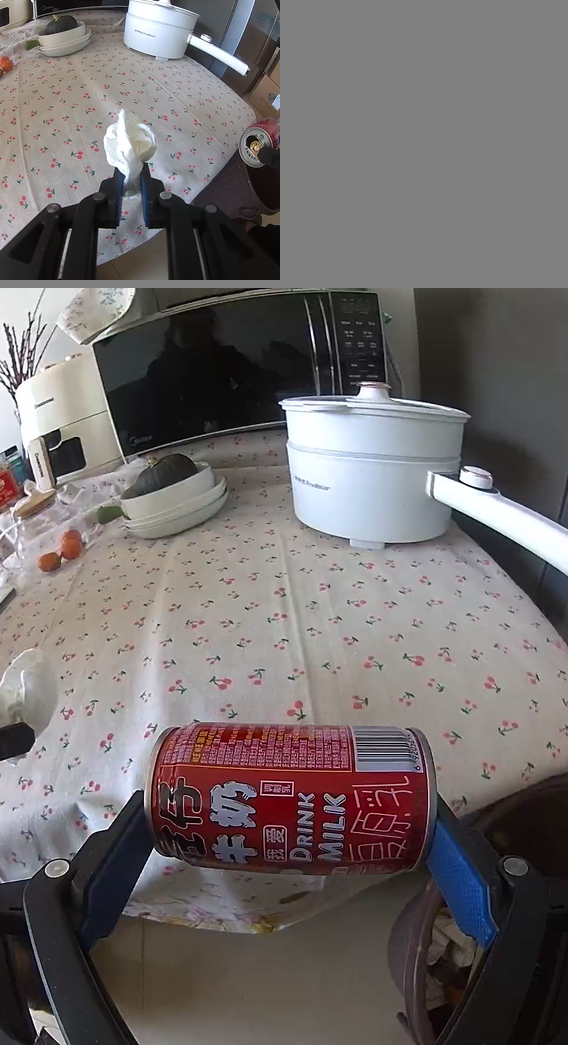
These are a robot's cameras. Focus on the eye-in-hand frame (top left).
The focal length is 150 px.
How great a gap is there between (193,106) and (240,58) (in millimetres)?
441

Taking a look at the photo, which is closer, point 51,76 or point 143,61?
point 51,76

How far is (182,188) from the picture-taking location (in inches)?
7.19

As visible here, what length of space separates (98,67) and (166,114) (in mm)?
198

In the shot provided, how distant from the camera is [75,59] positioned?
12.80 inches

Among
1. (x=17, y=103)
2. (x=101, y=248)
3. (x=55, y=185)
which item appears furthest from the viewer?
(x=17, y=103)

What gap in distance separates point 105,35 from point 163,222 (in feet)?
1.907

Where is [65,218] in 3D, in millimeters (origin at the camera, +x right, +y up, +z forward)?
(-39, -43, 64)

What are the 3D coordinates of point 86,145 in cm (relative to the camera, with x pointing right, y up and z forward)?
(-7.7, -0.9, 20.6)

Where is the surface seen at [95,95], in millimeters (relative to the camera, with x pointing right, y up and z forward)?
(-85, 84, 264)

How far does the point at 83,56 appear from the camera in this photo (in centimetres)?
33.7

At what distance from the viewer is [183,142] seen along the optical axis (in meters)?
0.228

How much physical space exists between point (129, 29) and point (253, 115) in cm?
44.4

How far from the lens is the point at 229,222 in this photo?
0.055 meters

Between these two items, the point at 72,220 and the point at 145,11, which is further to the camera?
the point at 145,11

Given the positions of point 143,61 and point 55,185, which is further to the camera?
point 143,61

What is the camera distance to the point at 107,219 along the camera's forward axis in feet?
0.213

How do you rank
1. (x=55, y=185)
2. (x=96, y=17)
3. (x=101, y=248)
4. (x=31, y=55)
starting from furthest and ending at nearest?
(x=96, y=17)
(x=31, y=55)
(x=55, y=185)
(x=101, y=248)

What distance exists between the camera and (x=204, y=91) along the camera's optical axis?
13.53 inches

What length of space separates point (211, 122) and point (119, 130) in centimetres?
23.2

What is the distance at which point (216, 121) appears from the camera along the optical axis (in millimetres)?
279

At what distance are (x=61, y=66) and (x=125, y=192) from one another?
348mm

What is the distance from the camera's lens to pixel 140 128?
11.3 centimetres
